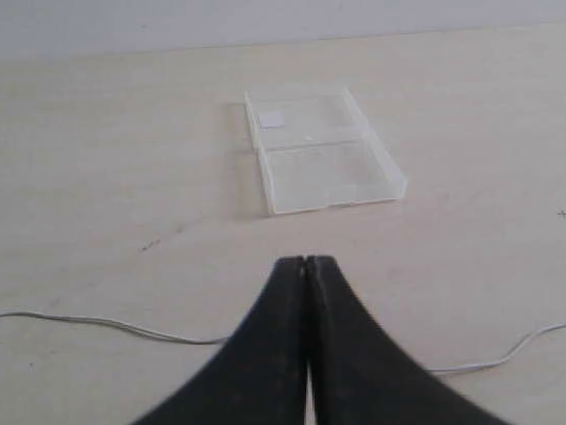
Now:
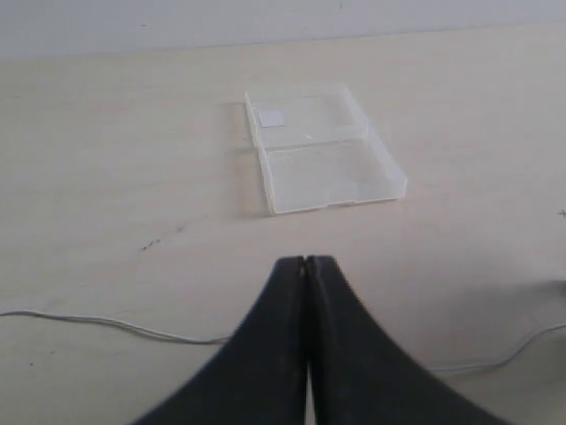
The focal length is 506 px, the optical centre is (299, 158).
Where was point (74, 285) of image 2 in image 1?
[74, 285]
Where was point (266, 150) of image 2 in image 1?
[266, 150]
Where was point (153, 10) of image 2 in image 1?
[153, 12]
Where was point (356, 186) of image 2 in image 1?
[355, 186]
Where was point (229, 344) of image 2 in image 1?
on the gripper
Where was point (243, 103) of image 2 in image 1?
[243, 104]
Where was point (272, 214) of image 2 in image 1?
[272, 214]
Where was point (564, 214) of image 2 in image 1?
[563, 214]
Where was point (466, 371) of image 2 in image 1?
[464, 372]
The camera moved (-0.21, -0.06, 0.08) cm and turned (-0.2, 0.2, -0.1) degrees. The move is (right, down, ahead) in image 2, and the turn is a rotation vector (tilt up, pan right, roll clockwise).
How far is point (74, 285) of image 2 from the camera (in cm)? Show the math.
In image 1: (74, 285)
Lens distortion: small
With the camera's turn undone = (74, 285) rotated by (0.2, -0.2, 0.1) degrees = (72, 283)
Shift in x = 72 − 74 = -2 px, too small to triangulate
Estimated depth ≈ 33.9 cm
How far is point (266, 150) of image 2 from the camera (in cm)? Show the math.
In image 1: (266, 150)
Lens distortion: small
With the camera's turn undone = (266, 150) rotated by (0.2, -0.2, 0.1) degrees = (264, 148)
Shift in x = 264 − 266 = -2 px, too small to triangulate
Estimated depth ≈ 46.8 cm
